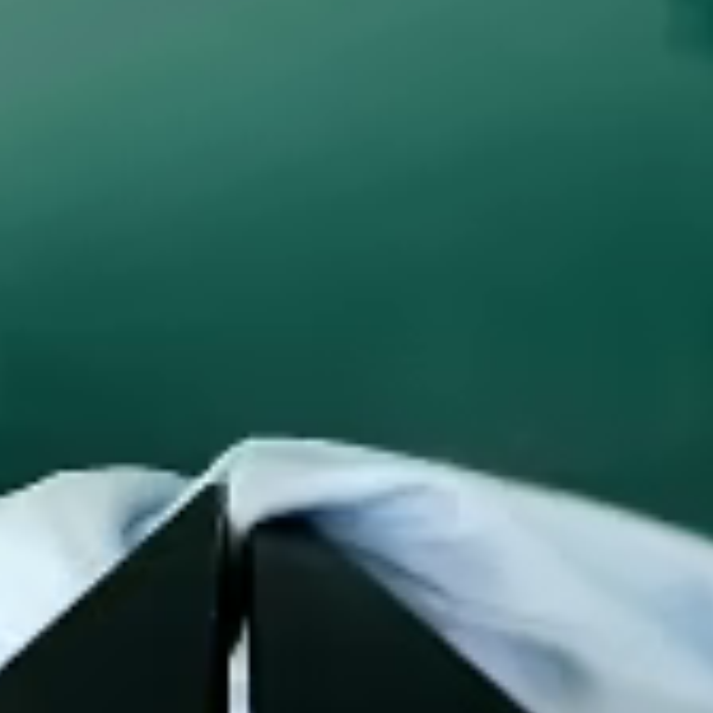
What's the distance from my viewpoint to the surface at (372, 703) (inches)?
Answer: about 5.3 in
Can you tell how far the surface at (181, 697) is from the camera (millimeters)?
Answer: about 138 mm
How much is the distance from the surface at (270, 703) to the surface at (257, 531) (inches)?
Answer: about 1.6 in
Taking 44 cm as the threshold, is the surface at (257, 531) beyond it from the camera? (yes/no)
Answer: no
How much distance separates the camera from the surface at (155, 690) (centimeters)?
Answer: about 13.7 cm
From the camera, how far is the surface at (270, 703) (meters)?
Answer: about 0.138 m
